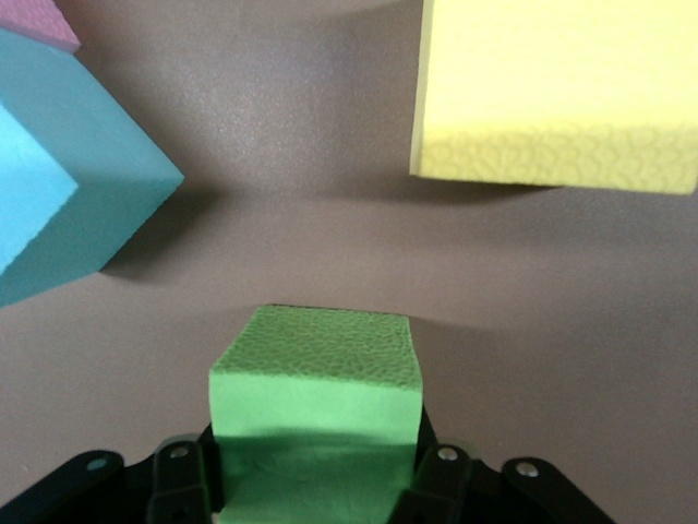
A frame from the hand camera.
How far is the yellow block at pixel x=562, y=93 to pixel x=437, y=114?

2.6 centimetres

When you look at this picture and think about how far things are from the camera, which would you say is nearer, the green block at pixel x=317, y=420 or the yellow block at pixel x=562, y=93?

the yellow block

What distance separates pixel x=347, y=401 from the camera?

11.5 centimetres

